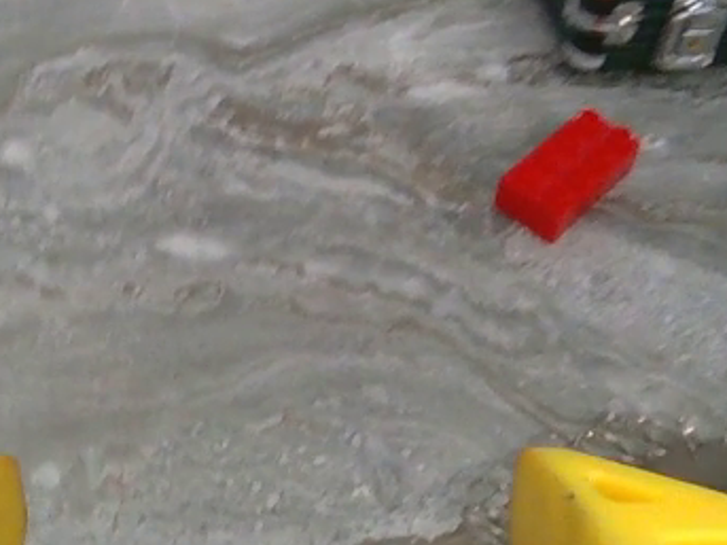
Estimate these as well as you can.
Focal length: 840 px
To wedge a folded napkin into the gap between the red block at [545, 194] and the metal tag at [700, 15], which side of the red block at [545, 194] should it go against, from the camera's view: right or left? Answer in JSON.
Answer:
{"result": "right"}
Which side of the photo is the red block at [545, 194] not on, left or right? Answer in JSON.
Answer:
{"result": "left"}
Of two statements, 'the metal tag at [700, 15] is left of the centre' and 'the metal tag at [700, 15] is right of the centre', which is false, the second or the first? Answer in JSON.
Answer:
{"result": "the first"}
